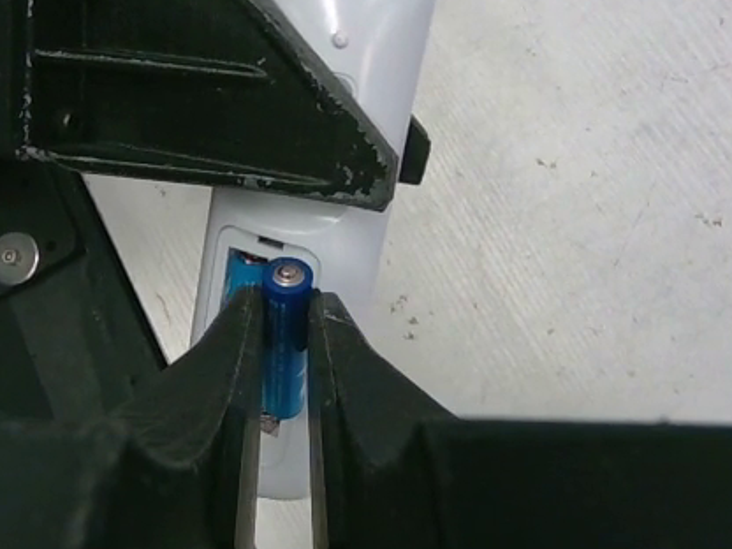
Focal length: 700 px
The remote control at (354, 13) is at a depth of 14.2 centimetres.
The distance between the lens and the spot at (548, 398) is 33.6 centimetres.
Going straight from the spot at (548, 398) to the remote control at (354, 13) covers 24.0 centimetres.
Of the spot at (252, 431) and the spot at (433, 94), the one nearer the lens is the spot at (252, 431).
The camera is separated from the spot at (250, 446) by 10.9 centimetres.
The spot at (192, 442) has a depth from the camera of 7.0 centimetres.
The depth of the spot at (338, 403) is 8.8 centimetres.
